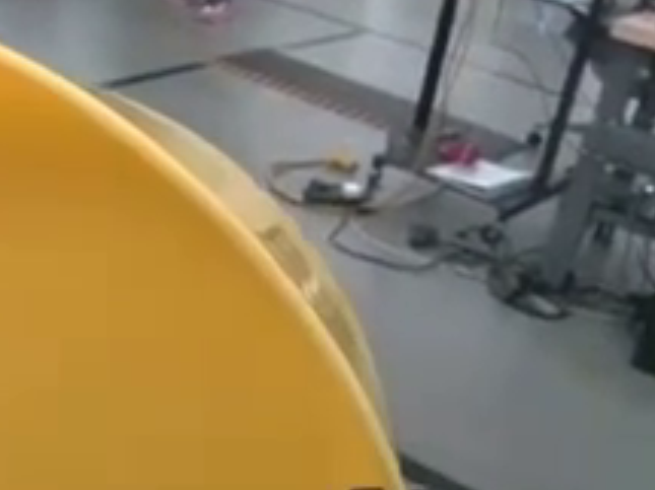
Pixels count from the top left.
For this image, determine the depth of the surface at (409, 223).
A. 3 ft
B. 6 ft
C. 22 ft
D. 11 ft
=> D. 11 ft
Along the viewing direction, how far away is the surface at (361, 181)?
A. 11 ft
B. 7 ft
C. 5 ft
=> A. 11 ft
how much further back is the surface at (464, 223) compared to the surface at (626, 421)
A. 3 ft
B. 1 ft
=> A. 3 ft
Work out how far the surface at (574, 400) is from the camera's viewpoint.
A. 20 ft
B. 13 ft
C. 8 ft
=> C. 8 ft
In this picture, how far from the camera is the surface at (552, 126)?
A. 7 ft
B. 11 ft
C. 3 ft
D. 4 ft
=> B. 11 ft
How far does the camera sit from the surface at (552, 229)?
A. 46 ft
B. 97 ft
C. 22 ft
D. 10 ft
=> D. 10 ft
